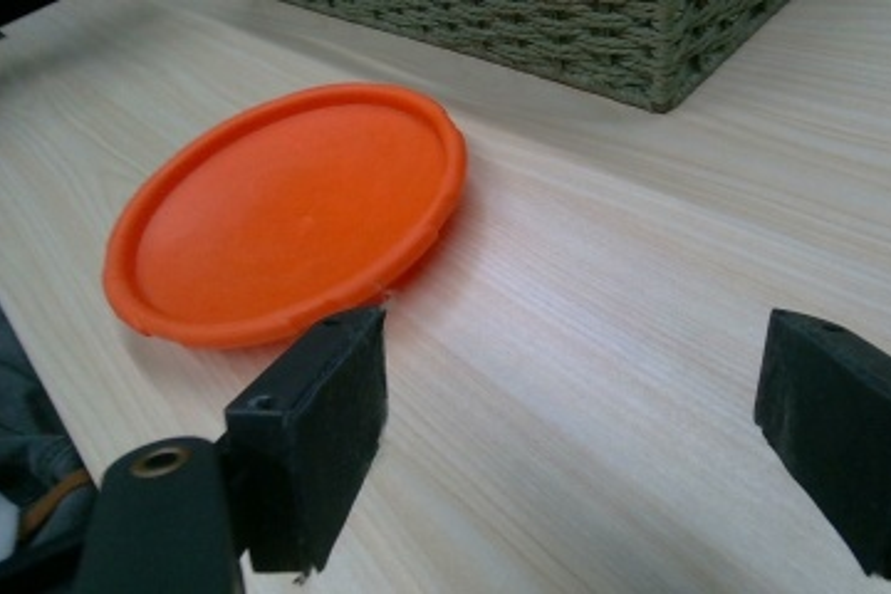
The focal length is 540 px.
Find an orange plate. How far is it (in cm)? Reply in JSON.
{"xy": [288, 216], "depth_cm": 22.9}
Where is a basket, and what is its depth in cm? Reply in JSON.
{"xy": [634, 50], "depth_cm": 22.5}
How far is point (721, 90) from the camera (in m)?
0.24
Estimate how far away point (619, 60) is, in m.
0.23
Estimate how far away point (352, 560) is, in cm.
14.6
